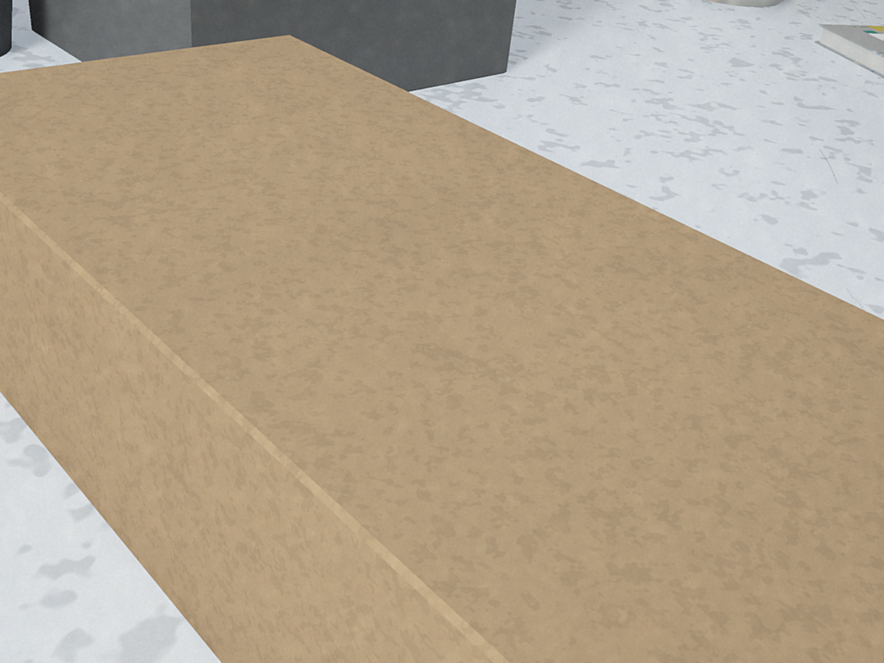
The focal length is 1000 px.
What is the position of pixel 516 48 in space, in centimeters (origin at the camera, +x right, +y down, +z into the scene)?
(3.6, -13.6, 47.9)

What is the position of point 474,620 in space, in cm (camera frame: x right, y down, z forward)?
(0.3, 3.0, 10.4)

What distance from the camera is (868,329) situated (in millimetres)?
166

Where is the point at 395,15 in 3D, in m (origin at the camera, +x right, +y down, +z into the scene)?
(-0.018, -0.122, 0.385)

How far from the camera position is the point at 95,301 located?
155 millimetres

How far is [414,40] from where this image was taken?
1.304 ft

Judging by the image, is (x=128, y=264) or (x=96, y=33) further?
(x=96, y=33)

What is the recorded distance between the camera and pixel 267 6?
34.5 cm

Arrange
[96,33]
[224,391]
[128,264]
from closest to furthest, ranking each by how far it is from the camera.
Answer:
[224,391] → [128,264] → [96,33]

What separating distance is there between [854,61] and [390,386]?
18.28 inches

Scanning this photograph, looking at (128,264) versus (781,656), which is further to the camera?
(128,264)

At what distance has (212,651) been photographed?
0.531ft

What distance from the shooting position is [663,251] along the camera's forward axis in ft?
0.60

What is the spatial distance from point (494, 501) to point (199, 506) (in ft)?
0.17

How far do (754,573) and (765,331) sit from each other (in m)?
0.06

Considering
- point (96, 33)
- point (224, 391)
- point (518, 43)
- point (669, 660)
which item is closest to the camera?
point (669, 660)

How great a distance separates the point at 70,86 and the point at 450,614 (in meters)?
0.17

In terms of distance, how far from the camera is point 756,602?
0.11m

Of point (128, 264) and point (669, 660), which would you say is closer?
point (669, 660)

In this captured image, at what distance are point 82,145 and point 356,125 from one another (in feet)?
0.19

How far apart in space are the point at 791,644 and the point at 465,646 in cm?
3.5

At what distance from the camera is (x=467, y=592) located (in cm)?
10.8

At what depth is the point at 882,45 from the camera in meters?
0.52
